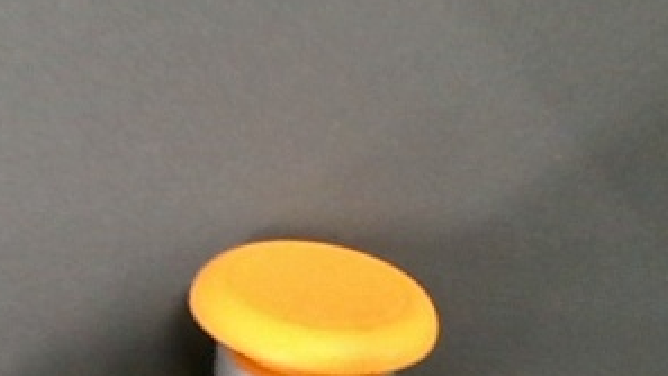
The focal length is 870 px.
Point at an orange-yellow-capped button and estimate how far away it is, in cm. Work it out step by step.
Pixel: (322, 314)
Edge pixels: (194, 314), (437, 314)
Size in pixels = 437 - 194 = 243 px
True size ≈ 3.7 cm
Depth = focal length * true size / size in pixels = 870 * 3.7 / 243 = 13.2 cm
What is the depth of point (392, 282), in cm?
14.1
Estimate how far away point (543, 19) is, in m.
0.144
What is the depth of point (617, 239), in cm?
15.8
